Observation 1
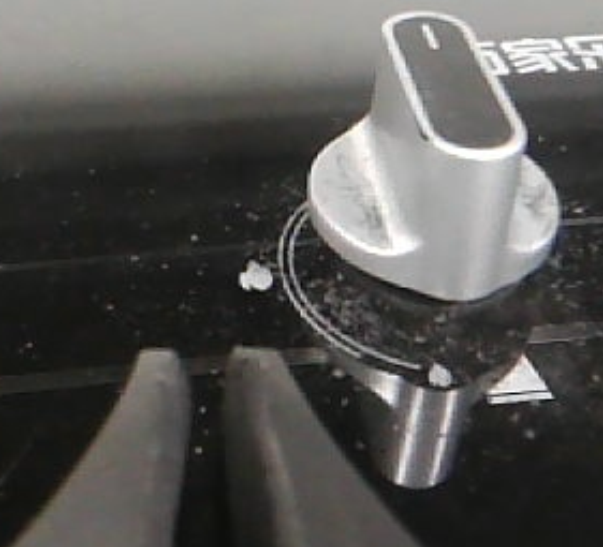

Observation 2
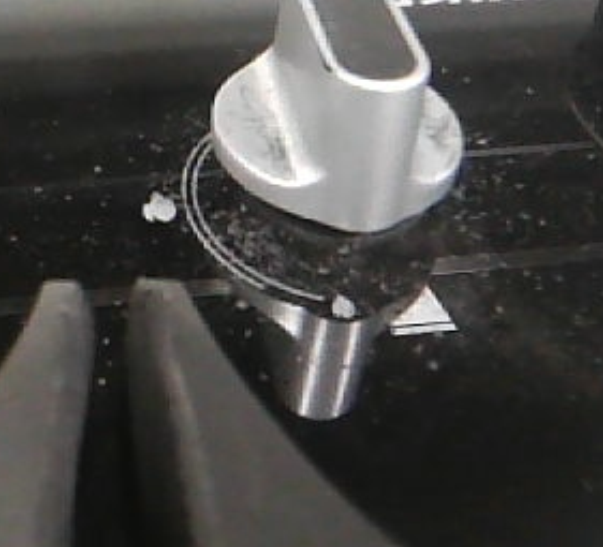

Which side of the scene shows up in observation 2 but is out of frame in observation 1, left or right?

right

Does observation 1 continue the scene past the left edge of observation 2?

yes

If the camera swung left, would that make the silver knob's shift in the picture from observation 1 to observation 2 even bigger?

no

